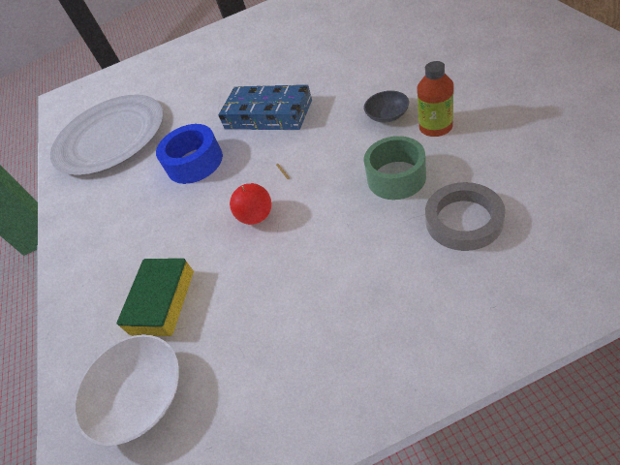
I'd like the distance from the camera to the plate at pixel (106,135).
About 103.2 centimetres.
From the camera's point of view, is pixel (95,139) or the bowl at pixel (126,389) farther away?
Pixel (95,139).
Is pixel (152,315) less than 140 centimetres out from the lens? True or false?
True.
What is the depth value of pixel (411,402)?
About 54.7 centimetres.
